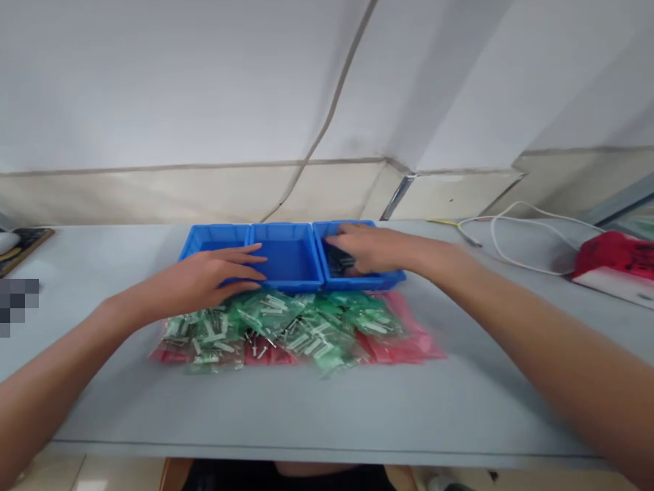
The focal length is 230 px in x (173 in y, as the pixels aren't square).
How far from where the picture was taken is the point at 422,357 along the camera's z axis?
28.8 centimetres

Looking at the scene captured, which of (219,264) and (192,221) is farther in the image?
(192,221)

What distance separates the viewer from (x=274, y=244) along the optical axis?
1.295ft

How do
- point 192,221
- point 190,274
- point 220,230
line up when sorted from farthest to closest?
point 192,221 → point 220,230 → point 190,274

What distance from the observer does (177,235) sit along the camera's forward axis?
0.402 m

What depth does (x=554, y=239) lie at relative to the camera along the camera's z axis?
0.515 meters

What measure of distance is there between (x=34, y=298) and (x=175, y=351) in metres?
0.271

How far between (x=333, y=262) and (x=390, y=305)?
10.6 centimetres

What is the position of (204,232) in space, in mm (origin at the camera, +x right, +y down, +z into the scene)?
(-204, -29, 353)

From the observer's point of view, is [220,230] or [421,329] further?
[220,230]

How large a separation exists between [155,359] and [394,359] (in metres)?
0.257

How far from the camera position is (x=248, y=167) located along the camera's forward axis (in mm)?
409

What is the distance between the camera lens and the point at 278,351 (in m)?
0.251

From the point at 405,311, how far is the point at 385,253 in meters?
0.125

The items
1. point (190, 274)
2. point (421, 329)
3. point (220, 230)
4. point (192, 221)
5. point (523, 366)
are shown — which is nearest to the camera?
point (190, 274)

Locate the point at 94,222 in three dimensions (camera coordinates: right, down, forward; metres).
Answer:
(-0.535, -0.069, 0.413)

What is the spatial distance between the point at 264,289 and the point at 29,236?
0.482 meters

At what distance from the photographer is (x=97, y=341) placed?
0.479 feet

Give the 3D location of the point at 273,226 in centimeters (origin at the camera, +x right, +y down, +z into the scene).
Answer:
(-8.8, -4.2, 37.8)

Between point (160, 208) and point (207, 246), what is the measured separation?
7.89 inches

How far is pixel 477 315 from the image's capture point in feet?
0.850

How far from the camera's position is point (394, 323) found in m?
0.293

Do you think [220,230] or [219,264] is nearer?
[219,264]
